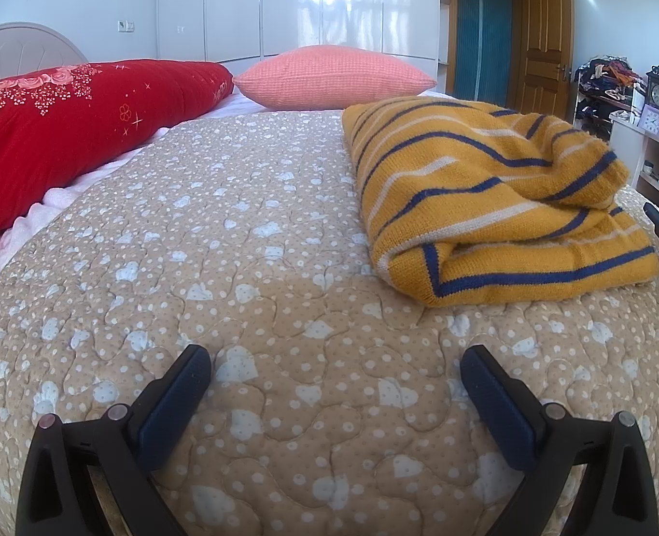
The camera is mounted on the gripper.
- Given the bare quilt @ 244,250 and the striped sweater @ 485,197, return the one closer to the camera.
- Closer: the striped sweater
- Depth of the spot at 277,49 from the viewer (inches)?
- Roughly 63.7 in.
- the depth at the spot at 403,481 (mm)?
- Looks like 76 mm.
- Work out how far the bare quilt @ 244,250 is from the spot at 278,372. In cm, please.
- Estimated: 8.7 cm.
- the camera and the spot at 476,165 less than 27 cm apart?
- Yes.
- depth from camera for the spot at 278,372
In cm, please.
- 11.1 cm, roughly.
